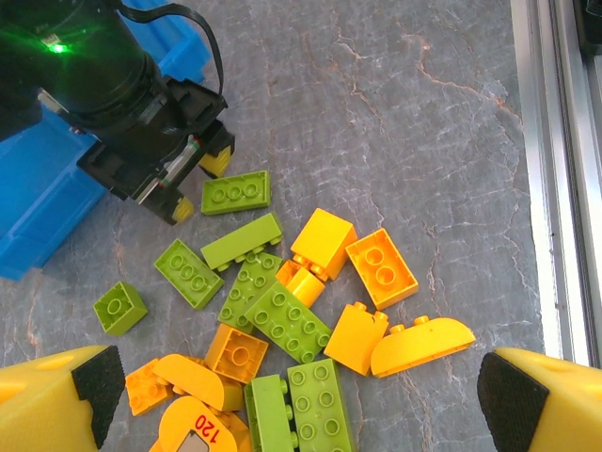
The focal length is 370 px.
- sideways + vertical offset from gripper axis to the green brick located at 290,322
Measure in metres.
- left 0.007 m, then down 0.095 m
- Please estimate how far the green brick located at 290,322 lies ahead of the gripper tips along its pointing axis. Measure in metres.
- 0.127 m
